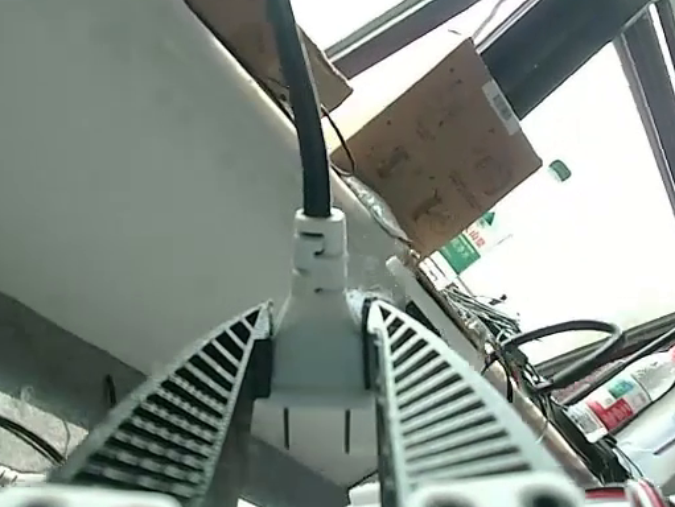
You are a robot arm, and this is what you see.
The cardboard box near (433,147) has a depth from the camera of 60cm.
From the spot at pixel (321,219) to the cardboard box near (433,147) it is 50cm.
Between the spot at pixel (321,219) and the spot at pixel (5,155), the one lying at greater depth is the spot at pixel (5,155).
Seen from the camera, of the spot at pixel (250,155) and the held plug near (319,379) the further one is the spot at pixel (250,155).
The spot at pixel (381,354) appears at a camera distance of 11cm.
